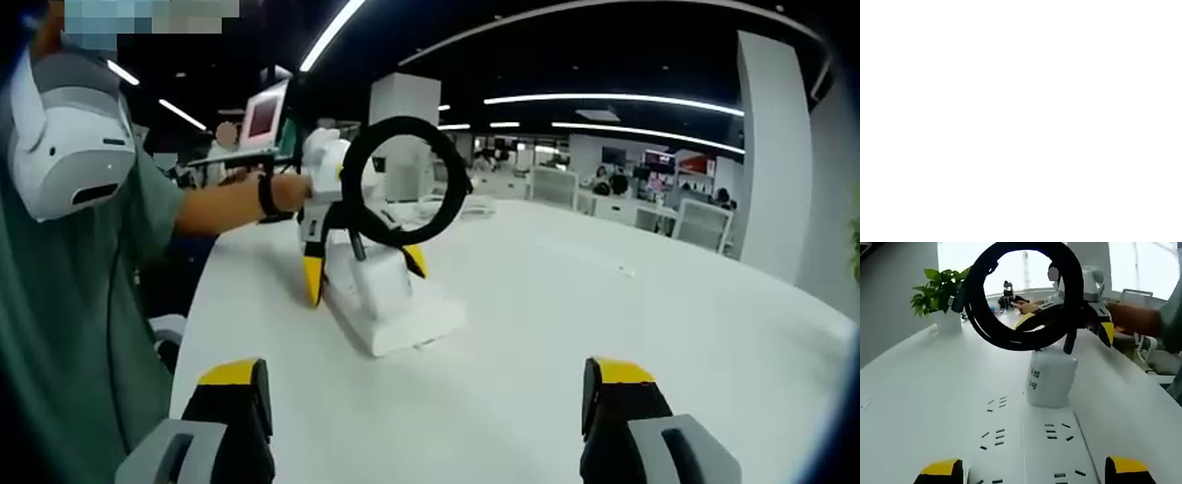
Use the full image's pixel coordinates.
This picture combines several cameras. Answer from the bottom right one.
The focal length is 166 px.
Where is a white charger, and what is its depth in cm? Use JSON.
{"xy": [1051, 380], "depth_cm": 13.8}
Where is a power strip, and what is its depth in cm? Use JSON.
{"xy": [1030, 477], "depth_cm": 9.4}
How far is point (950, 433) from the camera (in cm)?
16.9
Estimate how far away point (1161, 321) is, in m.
0.334
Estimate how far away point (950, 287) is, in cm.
61.2
